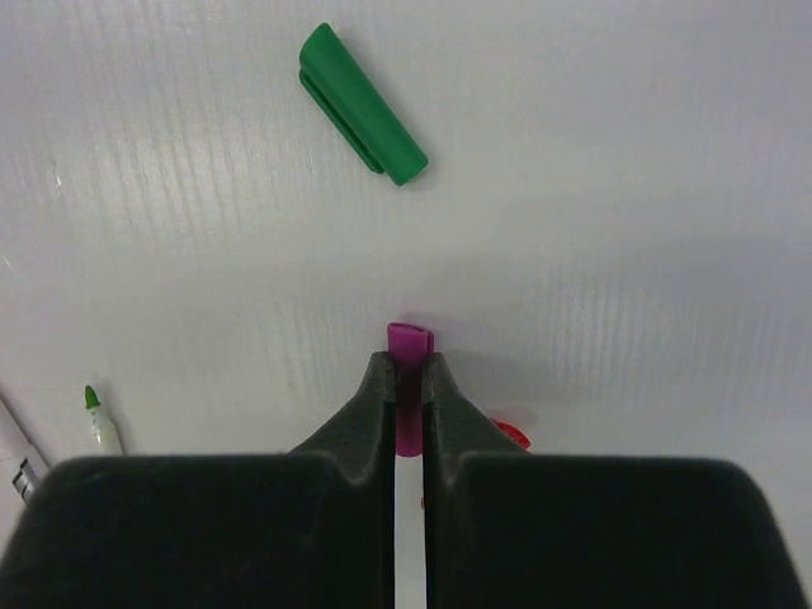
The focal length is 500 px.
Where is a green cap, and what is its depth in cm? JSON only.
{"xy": [331, 75], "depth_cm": 12.0}
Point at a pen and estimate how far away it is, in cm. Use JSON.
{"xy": [105, 432], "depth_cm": 16.1}
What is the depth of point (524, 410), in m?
0.159
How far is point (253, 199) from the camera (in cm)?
14.0
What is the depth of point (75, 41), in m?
0.129
